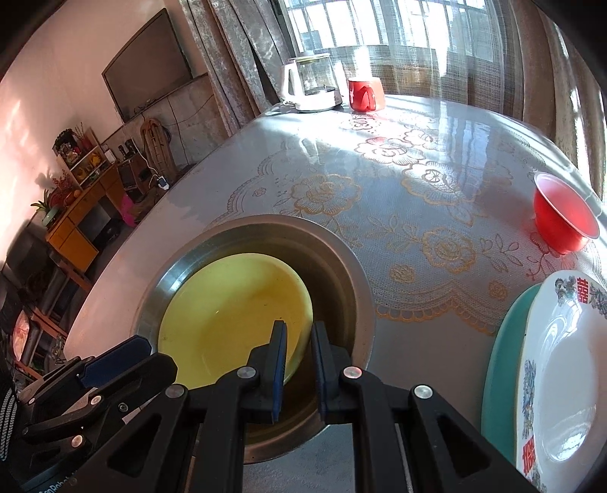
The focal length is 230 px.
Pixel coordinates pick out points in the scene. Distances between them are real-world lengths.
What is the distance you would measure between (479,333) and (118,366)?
258 millimetres

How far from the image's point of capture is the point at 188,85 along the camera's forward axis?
3.349 ft

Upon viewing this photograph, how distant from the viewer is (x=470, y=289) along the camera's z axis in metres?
0.157

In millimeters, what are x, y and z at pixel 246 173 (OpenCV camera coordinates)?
(-87, -155, 368)

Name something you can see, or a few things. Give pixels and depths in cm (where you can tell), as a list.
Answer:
- steel basin (352,273): 13.4 cm
- glass kettle (313,85)
- teal plate (500,378)
- yellow plate (230,317): 17.9 cm
- red bowl (563,212)
- white patterned plate (561,378)

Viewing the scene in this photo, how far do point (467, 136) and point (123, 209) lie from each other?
8.920 feet

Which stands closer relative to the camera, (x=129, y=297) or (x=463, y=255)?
(x=463, y=255)

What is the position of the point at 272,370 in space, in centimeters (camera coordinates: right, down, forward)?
(-0.9, 3.9, 8.0)

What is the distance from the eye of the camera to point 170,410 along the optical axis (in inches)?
2.13

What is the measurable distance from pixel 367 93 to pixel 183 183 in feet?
1.492

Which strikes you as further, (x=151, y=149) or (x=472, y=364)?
(x=151, y=149)

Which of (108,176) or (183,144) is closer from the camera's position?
(183,144)

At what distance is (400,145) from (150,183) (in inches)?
77.94

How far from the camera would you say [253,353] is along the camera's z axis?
93mm

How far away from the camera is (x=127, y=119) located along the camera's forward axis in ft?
4.283

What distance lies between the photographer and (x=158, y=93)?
1.076 meters

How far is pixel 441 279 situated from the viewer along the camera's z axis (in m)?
0.171

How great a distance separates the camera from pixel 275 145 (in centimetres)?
42.3
